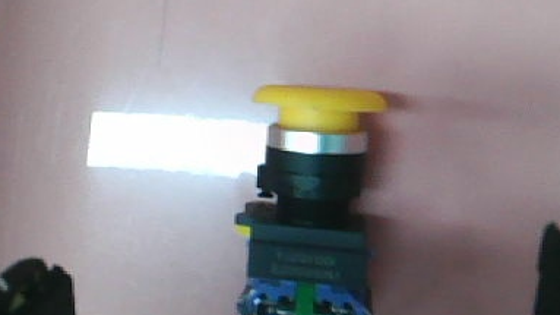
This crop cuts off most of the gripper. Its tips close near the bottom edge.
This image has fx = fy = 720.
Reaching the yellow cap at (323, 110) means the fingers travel 1 cm right, 0 cm up and 8 cm forward.
